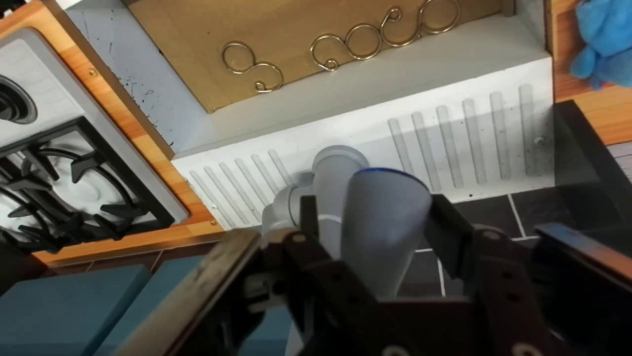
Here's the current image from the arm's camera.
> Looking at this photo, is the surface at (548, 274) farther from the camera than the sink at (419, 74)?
No.
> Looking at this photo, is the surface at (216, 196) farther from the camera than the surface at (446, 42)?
Yes.
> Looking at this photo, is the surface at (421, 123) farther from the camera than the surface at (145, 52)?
No.
